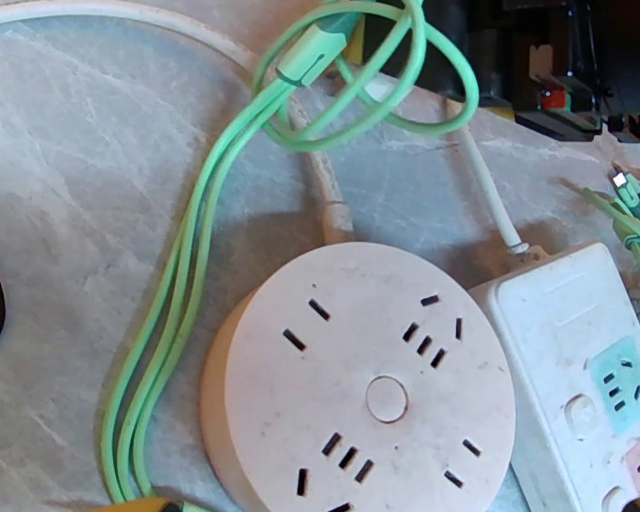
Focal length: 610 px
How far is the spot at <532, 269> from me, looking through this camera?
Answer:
About 22.1 cm.
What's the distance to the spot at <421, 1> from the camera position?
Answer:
Somewhere near 16.9 cm.
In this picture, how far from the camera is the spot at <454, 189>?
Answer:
Roughly 25.9 cm from the viewpoint.
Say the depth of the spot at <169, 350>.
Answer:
I'd say 18.3 cm.
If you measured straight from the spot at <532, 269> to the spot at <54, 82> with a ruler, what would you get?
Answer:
About 19.1 cm, straight-line.
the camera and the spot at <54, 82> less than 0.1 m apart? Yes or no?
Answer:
no
